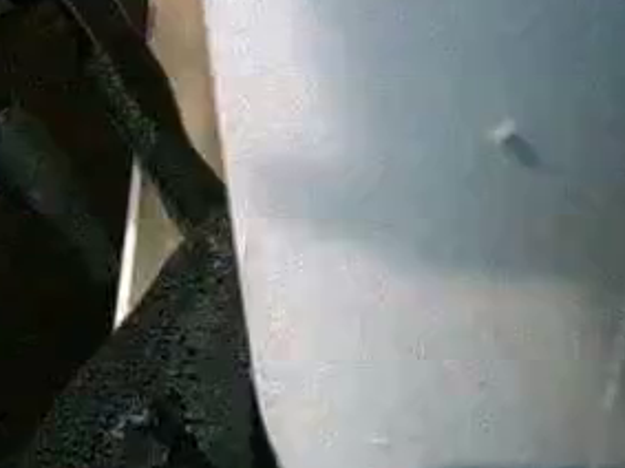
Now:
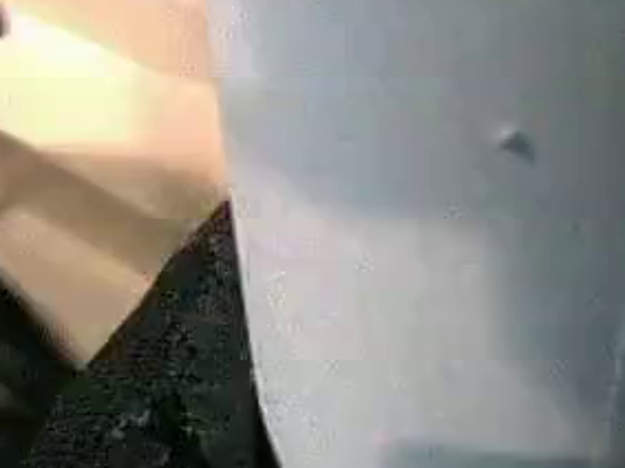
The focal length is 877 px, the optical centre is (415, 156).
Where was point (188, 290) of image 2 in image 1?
on the gripper
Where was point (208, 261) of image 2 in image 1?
on the gripper
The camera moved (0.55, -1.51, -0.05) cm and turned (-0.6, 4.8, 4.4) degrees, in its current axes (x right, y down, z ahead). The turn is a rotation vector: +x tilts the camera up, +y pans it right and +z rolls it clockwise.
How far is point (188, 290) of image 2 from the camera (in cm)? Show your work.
Match in image 1: it moves with the camera, so can't triangulate
Estimated depth ≈ 7.6 cm
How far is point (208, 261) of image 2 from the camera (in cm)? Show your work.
Match in image 1: it moves with the camera, so can't triangulate
Estimated depth ≈ 7.9 cm
